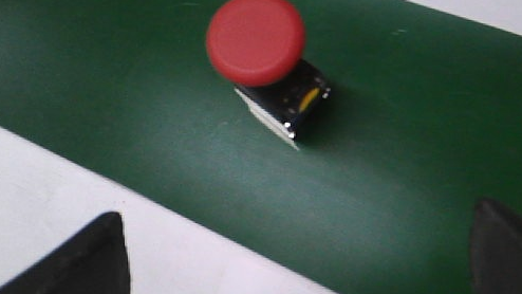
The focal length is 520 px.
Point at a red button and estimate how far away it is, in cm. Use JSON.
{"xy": [256, 39], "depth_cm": 17.5}
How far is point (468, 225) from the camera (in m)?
0.232
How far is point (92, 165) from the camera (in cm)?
26.6
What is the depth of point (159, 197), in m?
0.256
